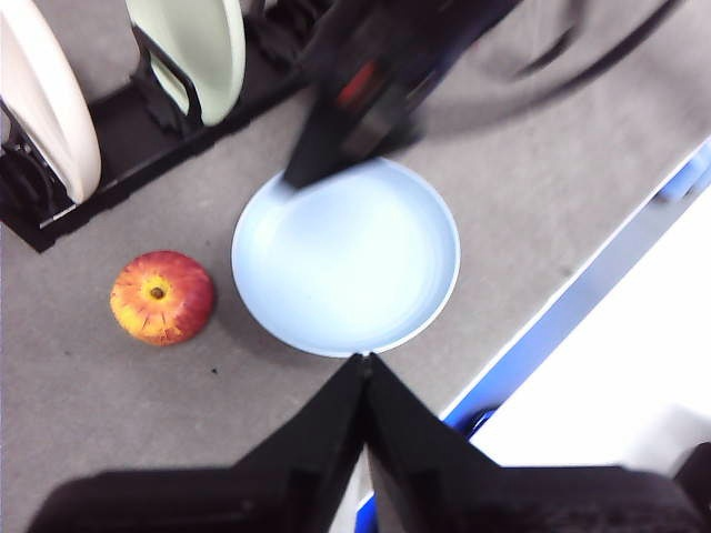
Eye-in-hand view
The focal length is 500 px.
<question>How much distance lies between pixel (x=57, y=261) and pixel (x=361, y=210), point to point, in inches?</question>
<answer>11.0 inches</answer>
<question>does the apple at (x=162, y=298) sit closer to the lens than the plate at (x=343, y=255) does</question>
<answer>yep</answer>
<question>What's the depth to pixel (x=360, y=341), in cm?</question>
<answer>41.7 centimetres</answer>
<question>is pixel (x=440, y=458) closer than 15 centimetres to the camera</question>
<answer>yep</answer>
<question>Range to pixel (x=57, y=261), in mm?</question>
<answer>457 millimetres</answer>
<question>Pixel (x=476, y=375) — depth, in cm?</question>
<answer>41.2 centimetres</answer>
